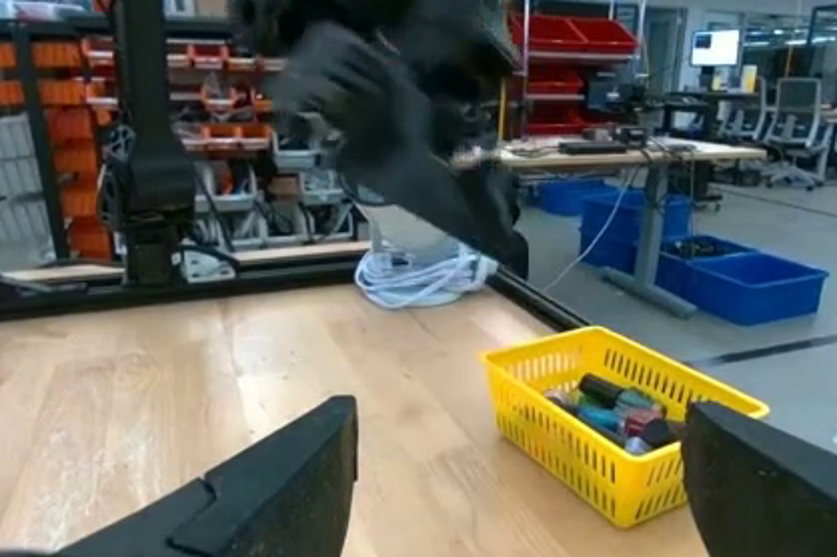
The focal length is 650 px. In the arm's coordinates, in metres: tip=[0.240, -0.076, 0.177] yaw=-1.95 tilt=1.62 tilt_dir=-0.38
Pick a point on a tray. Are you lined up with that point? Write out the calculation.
Tray: pixel (579, 457)
Spot straight below the gripper: below the image
Gap right in the image ≈ 0.063 m
Gap up in the image ≈ 0.229 m
Image right, in the arm's axes = (cos(yaw), sin(yaw)) = (cos(-1.95), sin(-1.95)) = (-0.370, -0.929)
Image up, in the arm's axes = (-sin(yaw), cos(yaw)) = (0.929, -0.370)
Move = gap right · image right + gap up · image up = 0.063 · (-0.370, -0.929) + 0.229 · (0.929, -0.370) = (0.189, -0.143) m
Goal = tip + move = (0.240, -0.076) + (0.189, -0.143) = (0.429, -0.219) m
Distance to move = √(0.189² + (-0.143)²) = 0.237 m
Lined up (within 0.02 m)? 0.237 ≥ 0.02, so no
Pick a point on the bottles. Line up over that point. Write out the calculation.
Bottles: pixel (621, 413)
Spot straight below the gripper: below the image
Gap right in the image ≈ 0.097 m
Gap up in the image ≈ 0.273 m
Image right, in the arm's axes = (cos(yaw), sin(yaw)) = (cos(-1.95), sin(-1.95)) = (-0.370, -0.929)
Image up, in the arm's axes = (-sin(yaw), cos(yaw)) = (0.929, -0.370)
Move = gap right · image right + gap up · image up = 0.097 · (-0.370, -0.929) + 0.273 · (0.929, -0.370) = (0.218, -0.191) m
Goal = tip + move = (0.240, -0.076) + (0.218, -0.191) = (0.458, -0.267) m
Distance to move = √(0.218² + (-0.191)²) = 0.290 m
Lined up already (within 0.02 m)? 0.290 ≥ 0.02, so no
